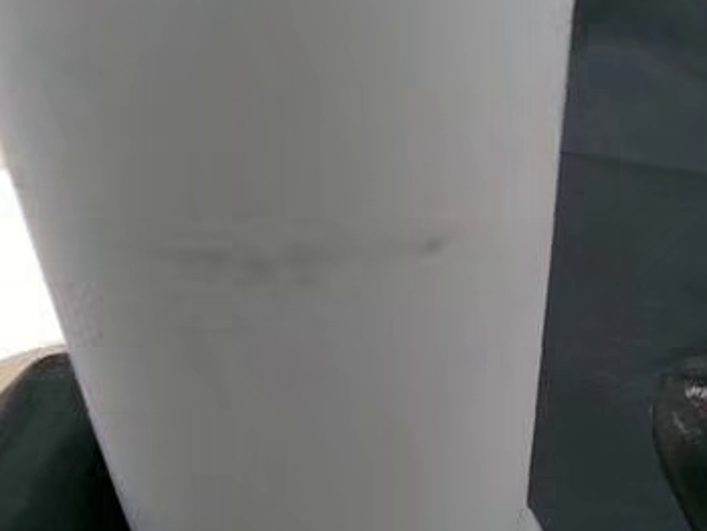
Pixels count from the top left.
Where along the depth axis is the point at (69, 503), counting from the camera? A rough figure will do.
7 cm
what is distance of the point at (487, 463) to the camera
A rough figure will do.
6 cm
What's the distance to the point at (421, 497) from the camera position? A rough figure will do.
6 cm
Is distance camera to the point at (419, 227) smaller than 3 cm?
nope
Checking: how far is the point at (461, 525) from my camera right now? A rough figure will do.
6 cm
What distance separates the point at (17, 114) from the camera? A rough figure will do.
5 cm
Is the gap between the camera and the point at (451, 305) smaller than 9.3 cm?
yep
